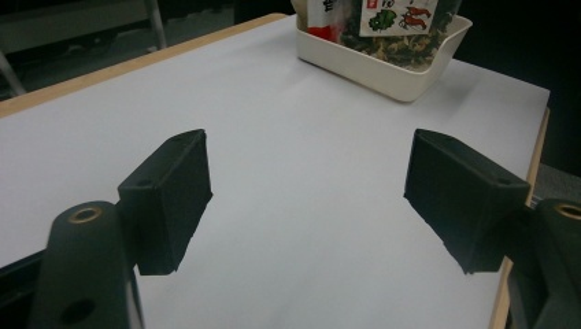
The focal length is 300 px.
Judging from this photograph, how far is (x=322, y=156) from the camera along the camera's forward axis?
0.330 meters

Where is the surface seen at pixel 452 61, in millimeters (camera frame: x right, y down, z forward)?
(299, -191, 545)

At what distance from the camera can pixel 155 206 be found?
73 mm

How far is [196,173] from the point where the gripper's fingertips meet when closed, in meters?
0.038

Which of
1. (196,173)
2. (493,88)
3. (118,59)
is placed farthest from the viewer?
(118,59)

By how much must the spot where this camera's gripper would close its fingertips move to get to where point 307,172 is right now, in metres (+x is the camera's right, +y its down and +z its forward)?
(0.013, 0.012, 0.204)

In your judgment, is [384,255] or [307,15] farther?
[307,15]

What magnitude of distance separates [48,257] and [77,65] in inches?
84.64

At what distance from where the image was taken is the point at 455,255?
0.088 m

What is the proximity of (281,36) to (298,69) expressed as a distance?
14.3 cm

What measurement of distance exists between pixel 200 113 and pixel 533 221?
0.355 metres

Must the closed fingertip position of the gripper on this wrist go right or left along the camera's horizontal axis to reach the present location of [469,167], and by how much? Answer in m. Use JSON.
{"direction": "right", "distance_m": 0.045}

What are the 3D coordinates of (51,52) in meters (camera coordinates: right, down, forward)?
(-1.402, -0.657, 1.730)

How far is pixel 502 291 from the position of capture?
0.766 ft

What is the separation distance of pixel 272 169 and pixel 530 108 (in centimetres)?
41.1

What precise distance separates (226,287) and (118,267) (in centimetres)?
17.9

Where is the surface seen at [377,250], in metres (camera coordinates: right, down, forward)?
(0.074, 0.072, 0.251)

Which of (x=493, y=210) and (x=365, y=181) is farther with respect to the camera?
(x=365, y=181)

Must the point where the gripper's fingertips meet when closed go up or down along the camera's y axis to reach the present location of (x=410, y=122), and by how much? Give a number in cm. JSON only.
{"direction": "up", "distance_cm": 5.1}

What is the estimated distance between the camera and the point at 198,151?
3.86 inches

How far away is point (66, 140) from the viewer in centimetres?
31.9

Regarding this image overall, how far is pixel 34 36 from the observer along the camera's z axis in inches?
53.24

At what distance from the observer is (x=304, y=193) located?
11.41 inches

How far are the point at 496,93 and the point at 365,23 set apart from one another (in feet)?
0.796

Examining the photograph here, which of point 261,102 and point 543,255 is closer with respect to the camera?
point 543,255

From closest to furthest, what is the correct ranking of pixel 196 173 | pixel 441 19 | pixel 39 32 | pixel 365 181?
pixel 196 173, pixel 365 181, pixel 441 19, pixel 39 32

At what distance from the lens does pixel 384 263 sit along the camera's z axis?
0.242m
